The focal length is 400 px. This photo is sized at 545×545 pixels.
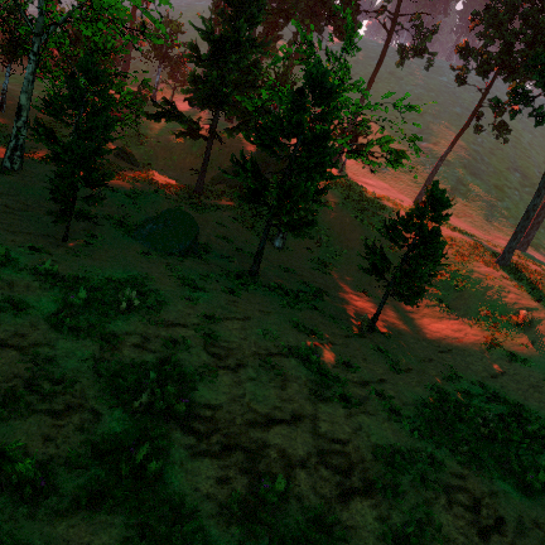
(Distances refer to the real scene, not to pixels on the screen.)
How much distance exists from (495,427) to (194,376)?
28.5 ft

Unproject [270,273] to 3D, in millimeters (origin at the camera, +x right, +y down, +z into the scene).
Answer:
(-88, 28, 18758)

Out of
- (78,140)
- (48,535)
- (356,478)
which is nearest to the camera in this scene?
(48,535)

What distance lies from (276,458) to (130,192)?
53.8 feet

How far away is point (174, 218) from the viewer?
18.1 meters

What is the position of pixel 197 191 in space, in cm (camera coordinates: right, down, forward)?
(-524, -568, 2824)

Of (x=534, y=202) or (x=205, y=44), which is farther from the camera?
(x=205, y=44)

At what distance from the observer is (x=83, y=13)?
19235 mm

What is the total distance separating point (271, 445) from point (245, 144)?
30850mm

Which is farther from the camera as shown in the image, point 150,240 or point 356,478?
point 150,240

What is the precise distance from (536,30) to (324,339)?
35.3 metres

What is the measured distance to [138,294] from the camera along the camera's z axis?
12.6 meters

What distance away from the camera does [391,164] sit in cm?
1856

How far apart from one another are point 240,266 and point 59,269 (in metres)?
7.75

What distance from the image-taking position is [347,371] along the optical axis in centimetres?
1246

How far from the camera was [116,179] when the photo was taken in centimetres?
2391

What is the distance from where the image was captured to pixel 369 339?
15.4 m

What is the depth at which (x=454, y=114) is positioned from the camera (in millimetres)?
71450

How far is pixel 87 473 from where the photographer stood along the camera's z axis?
6.51 meters

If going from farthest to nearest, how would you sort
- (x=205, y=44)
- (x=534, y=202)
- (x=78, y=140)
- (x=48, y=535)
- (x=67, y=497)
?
1. (x=205, y=44)
2. (x=534, y=202)
3. (x=78, y=140)
4. (x=67, y=497)
5. (x=48, y=535)

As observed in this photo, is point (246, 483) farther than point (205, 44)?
No

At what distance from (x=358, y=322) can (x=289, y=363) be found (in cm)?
524

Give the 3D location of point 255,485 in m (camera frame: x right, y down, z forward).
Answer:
(-0.31, 3.82, 7.31)
